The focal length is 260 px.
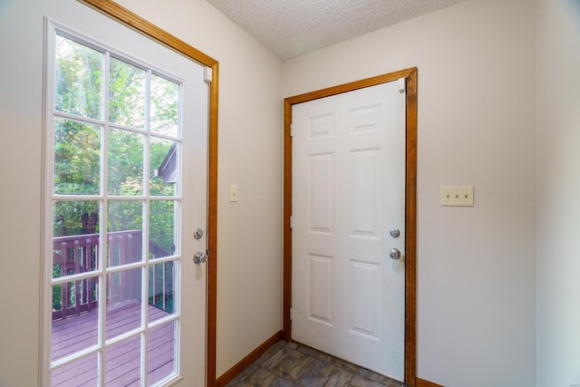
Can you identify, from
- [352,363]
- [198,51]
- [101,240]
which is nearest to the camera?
[101,240]

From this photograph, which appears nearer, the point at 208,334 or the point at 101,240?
the point at 101,240

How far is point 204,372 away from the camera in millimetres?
1497

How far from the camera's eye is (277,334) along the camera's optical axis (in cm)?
210

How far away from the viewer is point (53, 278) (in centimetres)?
95

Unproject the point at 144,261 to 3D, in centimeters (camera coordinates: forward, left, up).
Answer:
(123, 70, -33)

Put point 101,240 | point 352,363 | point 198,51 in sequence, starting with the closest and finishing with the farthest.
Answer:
point 101,240
point 198,51
point 352,363

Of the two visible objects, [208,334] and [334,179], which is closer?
[208,334]

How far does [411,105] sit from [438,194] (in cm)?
57

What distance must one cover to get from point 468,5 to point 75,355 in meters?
2.59

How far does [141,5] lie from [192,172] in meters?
0.82

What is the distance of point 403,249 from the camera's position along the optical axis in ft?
5.38

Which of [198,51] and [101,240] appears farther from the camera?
[198,51]

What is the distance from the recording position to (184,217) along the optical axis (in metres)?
1.39

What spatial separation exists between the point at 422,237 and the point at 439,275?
234 mm

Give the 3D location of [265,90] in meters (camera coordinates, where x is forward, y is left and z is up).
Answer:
(2.00, 0.19, 0.80)

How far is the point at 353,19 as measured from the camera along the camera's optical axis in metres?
1.65

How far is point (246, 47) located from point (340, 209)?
4.39 ft

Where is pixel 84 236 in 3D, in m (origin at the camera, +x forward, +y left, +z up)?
(1.03, 0.83, -0.17)

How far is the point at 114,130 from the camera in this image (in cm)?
113

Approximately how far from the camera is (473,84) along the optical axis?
1.46 metres

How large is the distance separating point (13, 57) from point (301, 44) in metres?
1.63

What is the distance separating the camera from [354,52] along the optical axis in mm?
1837
